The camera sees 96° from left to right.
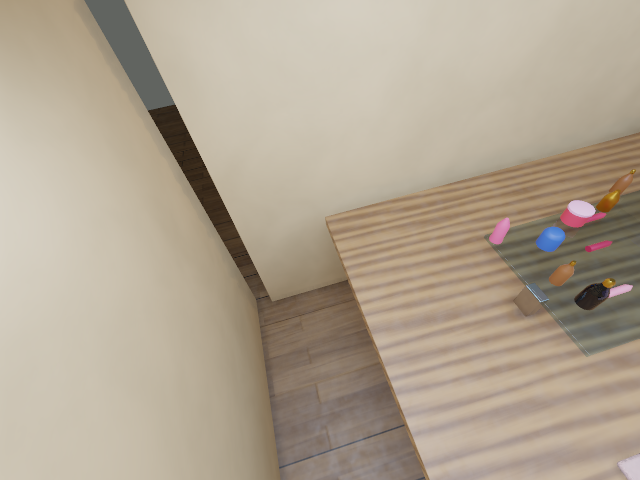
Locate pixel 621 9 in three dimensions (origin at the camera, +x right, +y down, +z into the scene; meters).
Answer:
(1.086, -0.830, 1.043)

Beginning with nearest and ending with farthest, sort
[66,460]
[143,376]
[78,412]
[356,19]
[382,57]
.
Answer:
[66,460]
[78,412]
[143,376]
[356,19]
[382,57]

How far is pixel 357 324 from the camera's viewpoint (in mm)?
1719

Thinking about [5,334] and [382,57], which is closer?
[5,334]

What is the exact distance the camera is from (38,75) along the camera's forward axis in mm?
489

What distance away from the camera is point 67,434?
36.7 centimetres

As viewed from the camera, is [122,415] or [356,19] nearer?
[122,415]

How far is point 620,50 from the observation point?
1.168 m

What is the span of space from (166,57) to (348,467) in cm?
169.9

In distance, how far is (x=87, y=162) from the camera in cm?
55.5

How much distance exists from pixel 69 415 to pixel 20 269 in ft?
0.651

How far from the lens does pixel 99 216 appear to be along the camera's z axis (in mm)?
547

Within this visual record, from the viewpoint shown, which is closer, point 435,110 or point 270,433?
point 435,110

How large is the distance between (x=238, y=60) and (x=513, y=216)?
1155 mm

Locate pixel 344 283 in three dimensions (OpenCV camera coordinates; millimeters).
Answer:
(161, 287, 1907)

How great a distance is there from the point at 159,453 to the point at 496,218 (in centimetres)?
128.9

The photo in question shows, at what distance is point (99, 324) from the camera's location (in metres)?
0.472

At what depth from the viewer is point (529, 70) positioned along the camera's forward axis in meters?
1.127

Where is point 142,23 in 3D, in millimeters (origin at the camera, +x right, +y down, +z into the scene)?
(-453, -552, 738)

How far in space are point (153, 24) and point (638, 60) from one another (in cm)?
185.6

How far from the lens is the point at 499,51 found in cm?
103.9

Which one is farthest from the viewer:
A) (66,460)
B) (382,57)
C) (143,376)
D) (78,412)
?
(382,57)

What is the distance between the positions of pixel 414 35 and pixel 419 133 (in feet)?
1.214
